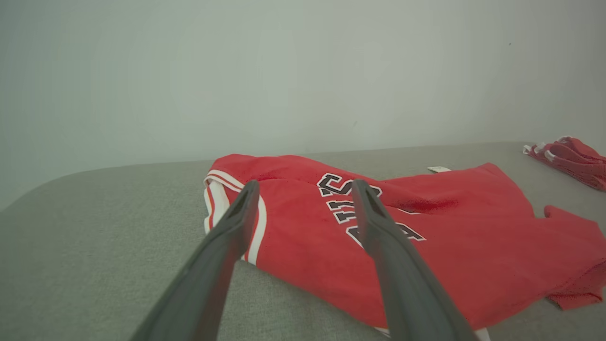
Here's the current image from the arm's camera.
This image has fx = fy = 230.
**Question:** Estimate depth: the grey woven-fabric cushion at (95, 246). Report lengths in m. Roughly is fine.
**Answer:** It's roughly 0.23 meters from the lens.

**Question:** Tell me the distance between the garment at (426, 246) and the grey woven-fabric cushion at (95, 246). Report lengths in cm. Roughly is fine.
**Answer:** About 33 centimeters.

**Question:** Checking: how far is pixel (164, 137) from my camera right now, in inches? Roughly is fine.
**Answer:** Approximately 20 inches.

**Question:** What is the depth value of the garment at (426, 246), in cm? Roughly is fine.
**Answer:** The garment at (426, 246) sits about 21 centimeters away.

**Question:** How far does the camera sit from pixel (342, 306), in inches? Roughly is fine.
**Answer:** Around 7 inches.

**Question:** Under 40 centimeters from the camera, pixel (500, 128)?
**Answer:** no

